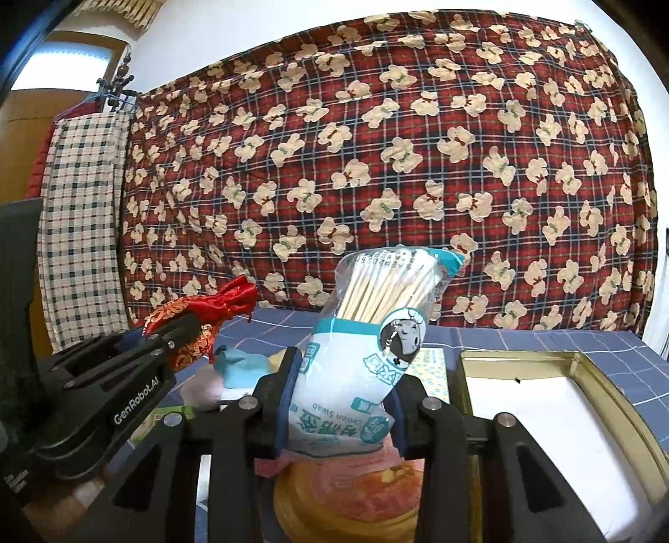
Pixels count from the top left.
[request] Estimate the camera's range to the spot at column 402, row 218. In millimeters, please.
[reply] About 455 mm.
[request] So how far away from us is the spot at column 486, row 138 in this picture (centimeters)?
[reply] 36.4 cm, roughly.
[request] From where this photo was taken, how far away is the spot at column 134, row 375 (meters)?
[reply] It's 0.075 m away.
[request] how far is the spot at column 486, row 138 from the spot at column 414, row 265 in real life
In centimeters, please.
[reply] My estimate is 45.0 cm.
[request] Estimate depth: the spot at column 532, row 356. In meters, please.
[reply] It's roughly 0.252 m from the lens.
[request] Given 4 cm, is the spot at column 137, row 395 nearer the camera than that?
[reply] No
